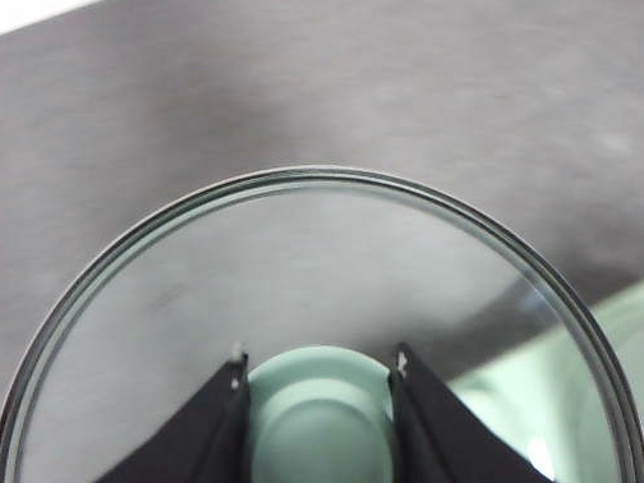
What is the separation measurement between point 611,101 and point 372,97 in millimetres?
181

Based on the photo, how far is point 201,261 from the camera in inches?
15.29

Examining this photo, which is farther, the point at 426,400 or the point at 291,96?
the point at 291,96

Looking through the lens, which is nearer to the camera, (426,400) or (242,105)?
(426,400)

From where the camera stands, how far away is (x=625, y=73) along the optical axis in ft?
1.473

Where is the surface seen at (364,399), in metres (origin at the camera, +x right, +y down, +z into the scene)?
(0.008, 0.029, 0.107)

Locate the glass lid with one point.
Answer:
(285,266)

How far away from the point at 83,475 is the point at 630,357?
1.046 feet

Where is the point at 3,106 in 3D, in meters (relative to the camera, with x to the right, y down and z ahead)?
(-0.229, -0.097, 0.417)

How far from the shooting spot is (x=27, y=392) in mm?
139

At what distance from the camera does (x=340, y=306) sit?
38.4 centimetres

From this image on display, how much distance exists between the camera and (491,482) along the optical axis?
7.5 cm

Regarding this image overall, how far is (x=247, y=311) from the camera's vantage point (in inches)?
14.95

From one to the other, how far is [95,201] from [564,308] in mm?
334

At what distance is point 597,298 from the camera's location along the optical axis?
0.392 meters

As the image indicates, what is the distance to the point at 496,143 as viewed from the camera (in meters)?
0.426

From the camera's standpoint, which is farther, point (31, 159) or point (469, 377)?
point (31, 159)

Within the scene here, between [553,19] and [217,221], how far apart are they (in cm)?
31.2
